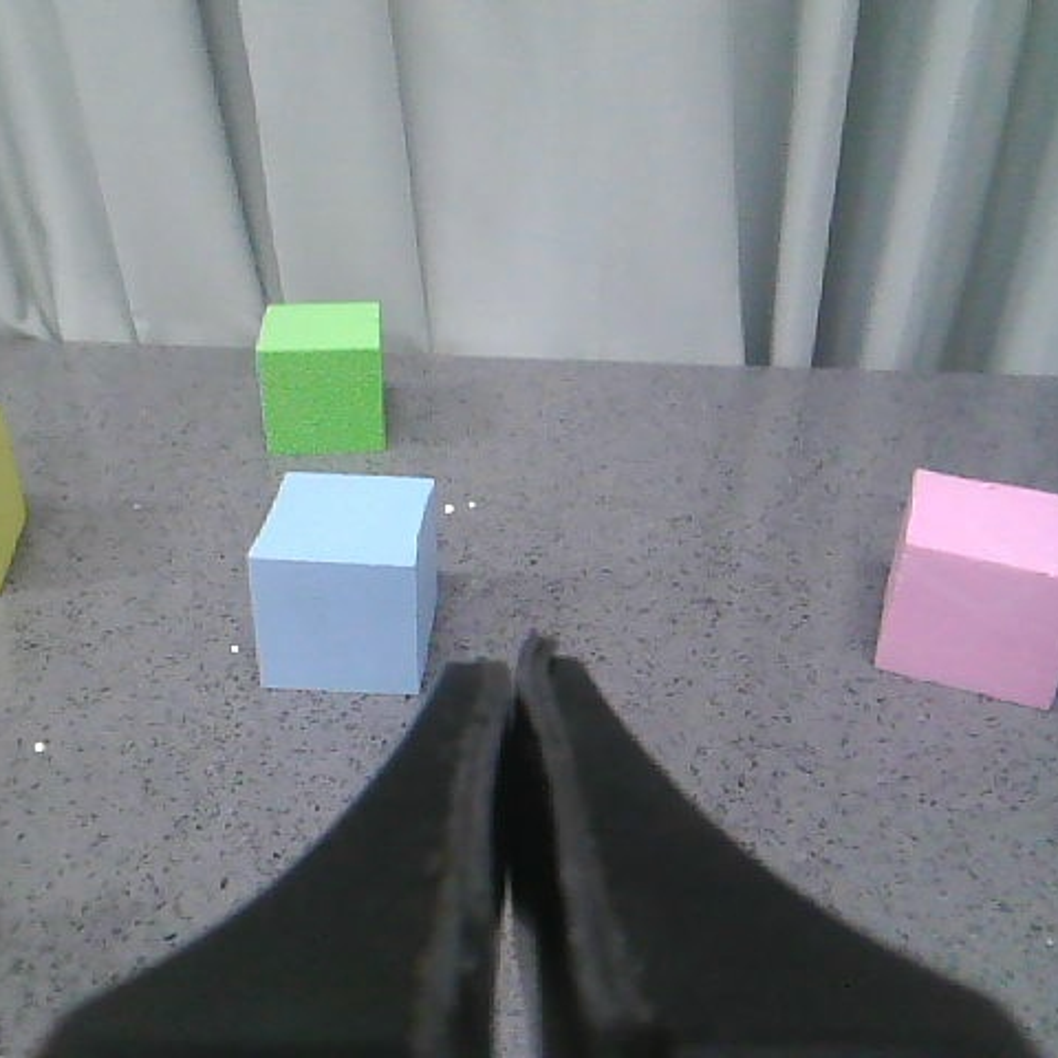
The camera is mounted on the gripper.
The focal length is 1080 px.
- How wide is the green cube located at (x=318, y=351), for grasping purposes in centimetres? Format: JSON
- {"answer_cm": 6.0}
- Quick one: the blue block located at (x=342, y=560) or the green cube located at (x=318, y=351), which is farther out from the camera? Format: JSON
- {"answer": "green cube"}
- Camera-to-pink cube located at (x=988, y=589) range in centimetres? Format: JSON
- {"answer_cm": 39.0}
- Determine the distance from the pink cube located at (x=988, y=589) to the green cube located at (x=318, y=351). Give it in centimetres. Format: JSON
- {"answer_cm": 32.1}
